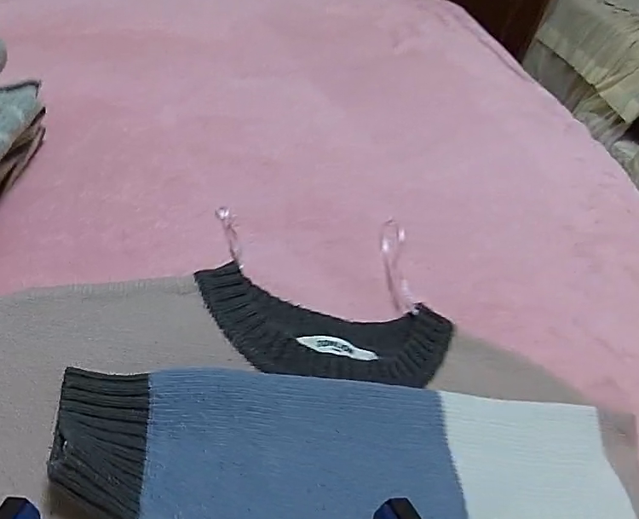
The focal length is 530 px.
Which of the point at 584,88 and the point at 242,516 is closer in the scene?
the point at 242,516

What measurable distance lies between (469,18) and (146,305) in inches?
52.30

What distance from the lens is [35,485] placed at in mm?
196

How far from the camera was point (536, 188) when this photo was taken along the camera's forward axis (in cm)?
59.4

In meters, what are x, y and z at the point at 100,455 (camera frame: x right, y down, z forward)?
(-0.099, 0.088, 0.213)

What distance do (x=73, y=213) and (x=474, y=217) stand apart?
1.156 feet

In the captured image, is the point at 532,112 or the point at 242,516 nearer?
the point at 242,516

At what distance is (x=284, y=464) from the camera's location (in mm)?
235

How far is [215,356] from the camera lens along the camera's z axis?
0.914ft

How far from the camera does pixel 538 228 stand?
52.2 cm

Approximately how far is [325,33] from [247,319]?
65.6 centimetres

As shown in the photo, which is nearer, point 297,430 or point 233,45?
point 297,430

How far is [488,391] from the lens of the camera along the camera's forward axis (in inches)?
13.00

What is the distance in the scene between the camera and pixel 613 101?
4.340ft

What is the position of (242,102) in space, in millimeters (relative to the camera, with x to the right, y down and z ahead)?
(-73, -166, 532)

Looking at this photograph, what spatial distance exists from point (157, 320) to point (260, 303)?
66mm

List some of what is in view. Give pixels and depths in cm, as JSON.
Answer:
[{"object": "pink bed", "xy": [289, 91], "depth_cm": 58.4}]

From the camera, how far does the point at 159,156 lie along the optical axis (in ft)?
1.39
